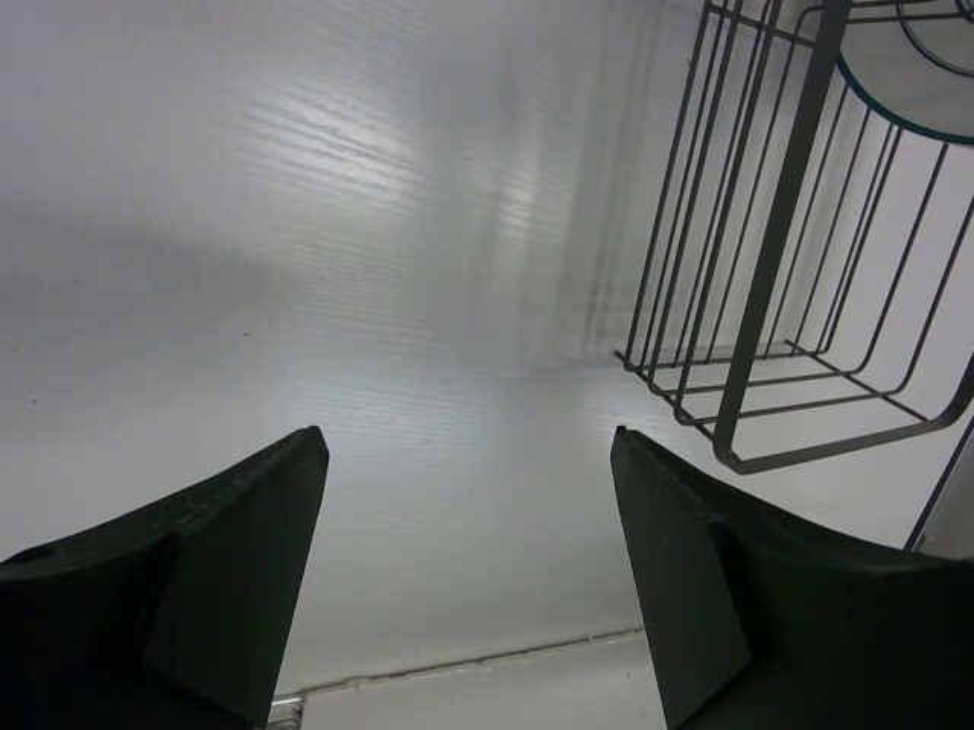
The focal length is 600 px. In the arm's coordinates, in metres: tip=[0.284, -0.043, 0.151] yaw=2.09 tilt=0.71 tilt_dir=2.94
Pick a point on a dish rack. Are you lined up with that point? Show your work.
Dish rack: at (799, 335)
Spot straight below the gripper: (314, 308)
Error right in the picture ≈ 0.366 m
Error up in the picture ≈ -0.072 m
Picture right, in the arm's axes = (cos(yaw), sin(yaw)) = (cos(2.09), sin(2.09)) = (-0.496, 0.868)
Picture up, in the arm's axes = (-sin(yaw), cos(yaw)) = (-0.868, -0.496)
Move = error right × picture right + error up × picture up = 0.366 × (-0.496, 0.868) + (-0.072) × (-0.868, -0.496) = (-0.119, 0.353) m
New position = tip + move = (0.284, -0.043) + (-0.119, 0.353) = (0.165, 0.310) m
Distance to move = √((-0.119)² + 0.353²) = 0.373 m
Lined up (within 0.02 m)? 0.373 ≥ 0.02, so no
